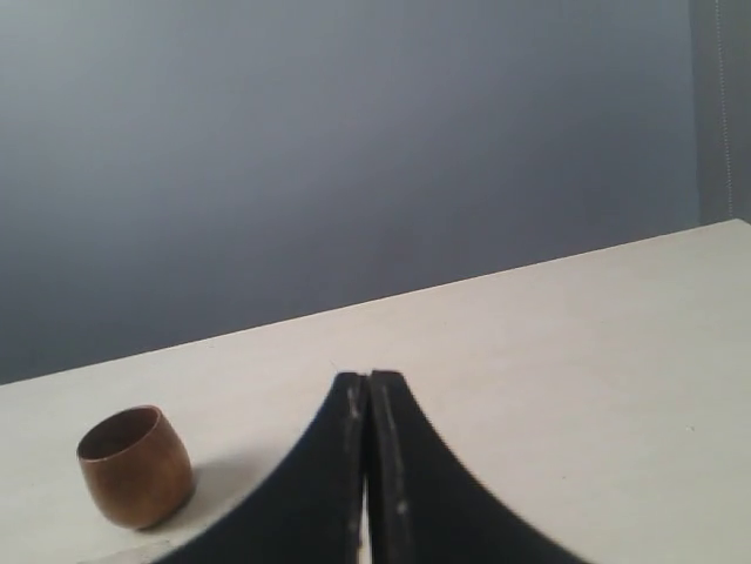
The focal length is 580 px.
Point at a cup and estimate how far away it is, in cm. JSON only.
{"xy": [134, 461], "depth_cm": 42.8}
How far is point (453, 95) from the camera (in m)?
0.862
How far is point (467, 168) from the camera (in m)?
0.903
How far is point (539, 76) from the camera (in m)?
0.861
